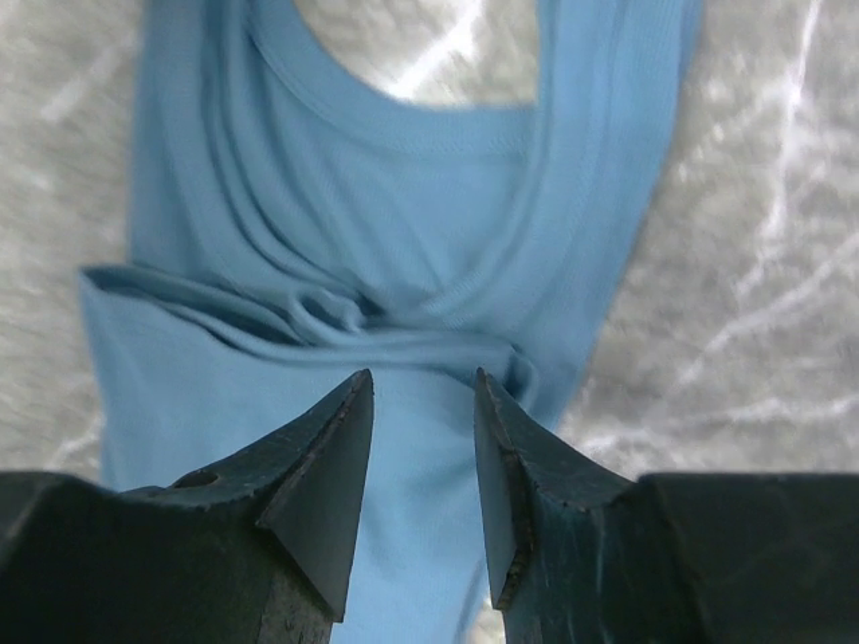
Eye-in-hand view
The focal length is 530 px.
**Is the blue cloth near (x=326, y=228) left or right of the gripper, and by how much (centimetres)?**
left: 3.9

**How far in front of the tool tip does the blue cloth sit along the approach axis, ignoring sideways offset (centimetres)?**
7.5

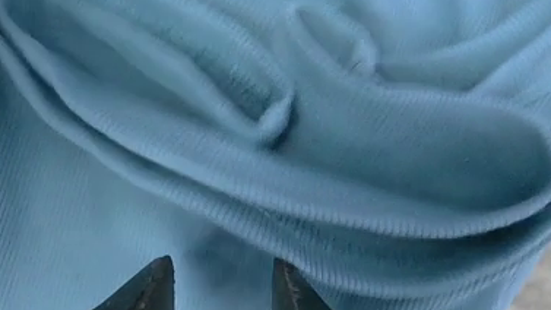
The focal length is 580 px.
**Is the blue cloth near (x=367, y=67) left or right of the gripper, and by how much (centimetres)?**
right: 3.9

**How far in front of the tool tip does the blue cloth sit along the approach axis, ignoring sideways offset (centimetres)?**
4.6

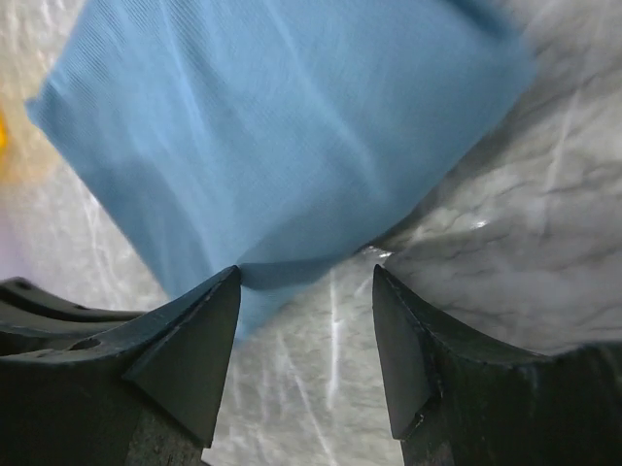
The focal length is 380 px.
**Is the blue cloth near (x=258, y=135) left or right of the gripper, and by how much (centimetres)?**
left: 1.7

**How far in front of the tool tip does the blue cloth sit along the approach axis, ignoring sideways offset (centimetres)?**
3.6

